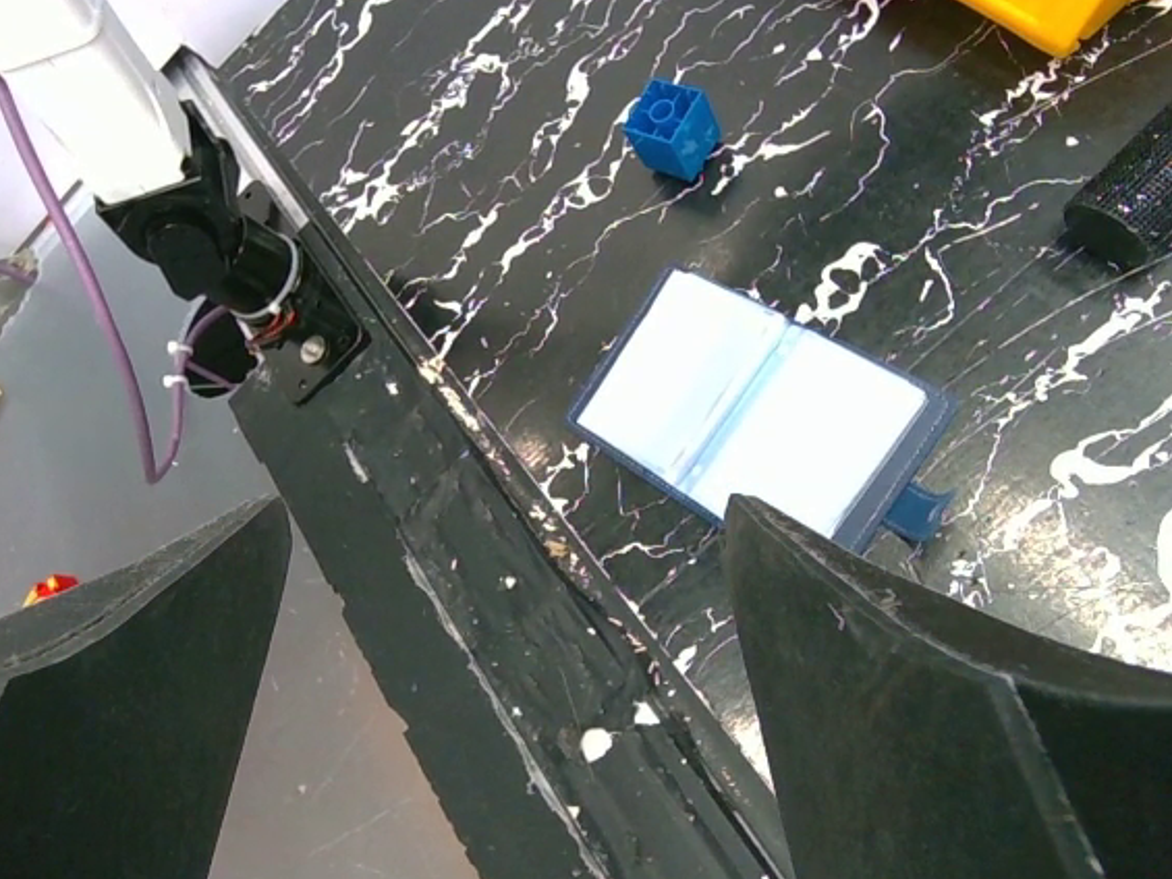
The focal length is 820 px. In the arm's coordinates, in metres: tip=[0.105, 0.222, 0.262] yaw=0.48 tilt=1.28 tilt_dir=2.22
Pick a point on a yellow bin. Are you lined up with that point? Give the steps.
Yellow bin: pixel (1052, 5)
Spot straight below the gripper: (783, 636)
Offset right in the image ≈ 0.149 m
Offset up in the image ≈ 0.249 m
Image right, in the arm's axes = (cos(yaw), sin(yaw)) = (cos(0.48), sin(0.48)) = (0.887, 0.462)
Image up, in the arm's axes = (-sin(yaw), cos(yaw)) = (-0.462, 0.887)
Move = offset right * image right + offset up * image up = 0.149 * (0.887, 0.462) + 0.249 * (-0.462, 0.887) = (0.017, 0.290) m
Goal = tip + move = (0.105, 0.222) + (0.017, 0.290) = (0.122, 0.512) m
Length of the move = sqrt(0.017^2 + 0.290^2) = 0.290 m
Lined up (within 0.02 m)? 0.290 >= 0.02, so no
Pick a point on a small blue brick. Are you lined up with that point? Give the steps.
Small blue brick: pixel (673, 131)
Spot straight below the gripper: (783, 636)
Offset right in the image ≈ -0.020 m
Offset up in the image ≈ 0.250 m
Image right, in the arm's axes = (cos(yaw), sin(yaw)) = (cos(0.48), sin(0.48)) = (0.887, 0.462)
Image up, in the arm's axes = (-sin(yaw), cos(yaw)) = (-0.462, 0.887)
Move = offset right * image right + offset up * image up = -0.020 * (0.887, 0.462) + 0.250 * (-0.462, 0.887) = (-0.133, 0.213) m
Goal = tip + move = (0.105, 0.222) + (-0.133, 0.213) = (-0.028, 0.435) m
Length of the move = sqrt((-0.133)^2 + 0.213^2) = 0.251 m
Lined up (within 0.02 m)? 0.251 >= 0.02, so no
